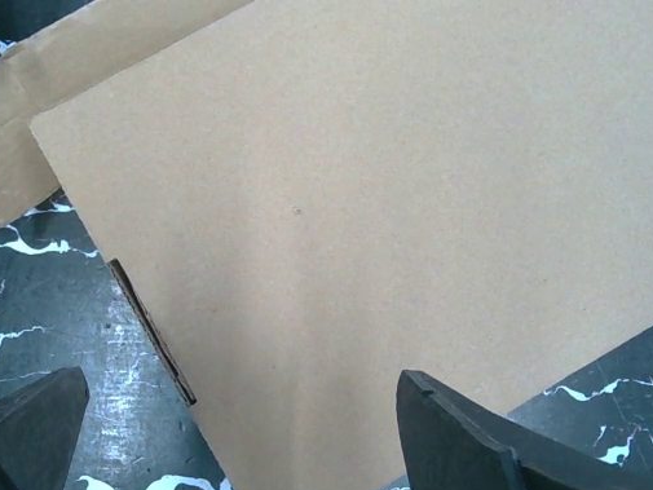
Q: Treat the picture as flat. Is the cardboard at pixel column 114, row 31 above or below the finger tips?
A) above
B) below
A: A
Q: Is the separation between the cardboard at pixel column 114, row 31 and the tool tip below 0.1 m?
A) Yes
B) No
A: B
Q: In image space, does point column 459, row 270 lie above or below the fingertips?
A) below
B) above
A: B
